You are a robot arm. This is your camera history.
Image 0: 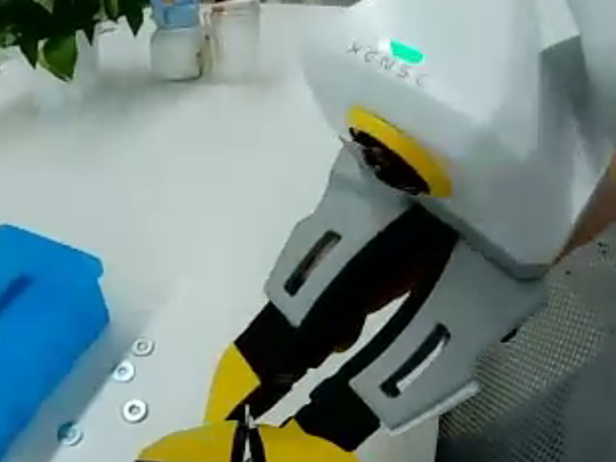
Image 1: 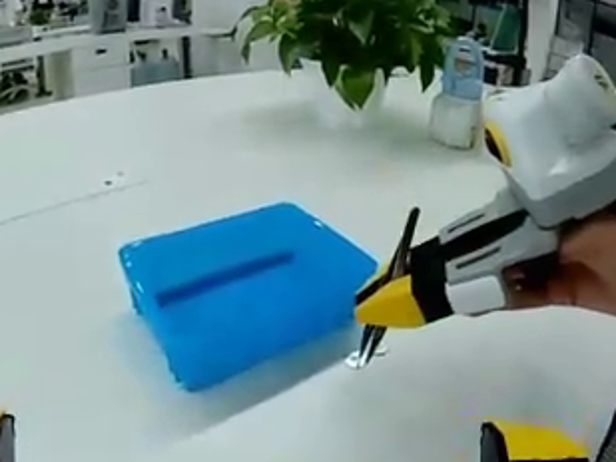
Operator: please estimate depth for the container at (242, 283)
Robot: 14.1 inches
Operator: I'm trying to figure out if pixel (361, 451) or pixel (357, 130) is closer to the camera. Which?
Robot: pixel (361, 451)
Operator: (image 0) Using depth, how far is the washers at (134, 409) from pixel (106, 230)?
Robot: 7.4 inches
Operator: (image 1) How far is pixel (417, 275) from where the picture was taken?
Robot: 9.4 inches
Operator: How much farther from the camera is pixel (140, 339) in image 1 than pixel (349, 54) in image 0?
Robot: 8.7 inches
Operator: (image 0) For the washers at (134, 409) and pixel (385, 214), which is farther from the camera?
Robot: the washers at (134, 409)
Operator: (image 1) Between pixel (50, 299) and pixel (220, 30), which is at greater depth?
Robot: pixel (220, 30)
